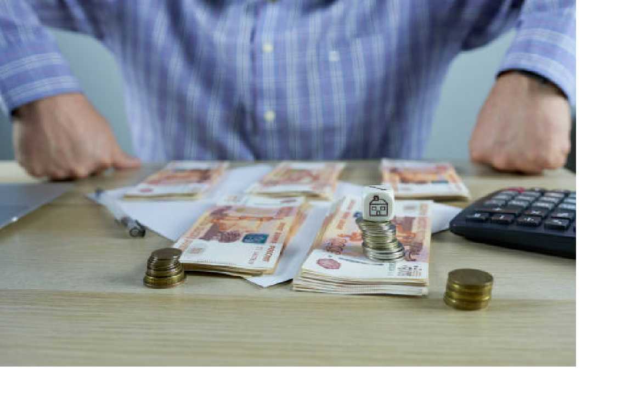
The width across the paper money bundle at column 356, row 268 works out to 0.07 metres.
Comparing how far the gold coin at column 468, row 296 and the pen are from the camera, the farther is the pen.
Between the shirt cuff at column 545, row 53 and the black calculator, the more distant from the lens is the shirt cuff.
